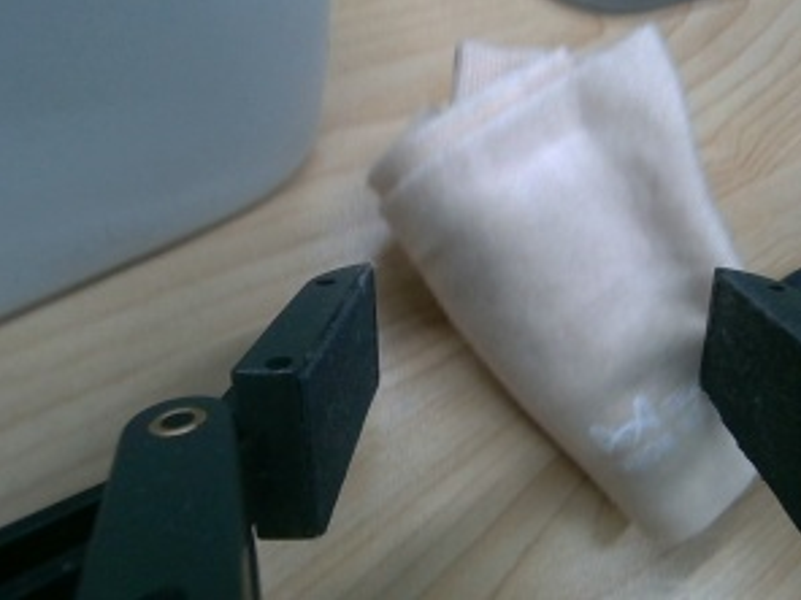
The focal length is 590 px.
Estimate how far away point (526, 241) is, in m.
0.094
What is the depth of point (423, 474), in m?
0.112
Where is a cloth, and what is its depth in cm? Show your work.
Location: (561, 260)
Edge pixels: (458, 330), (728, 240)
Size in the image = sqrt((728 - 458)^2 + (330 - 240)^2) = 285 px
Physical size: about 5.1 cm
Depth = focal length * physical size / size in the image = 590 * 5.1 / 285 = 10.6 cm
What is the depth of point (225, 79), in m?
0.095
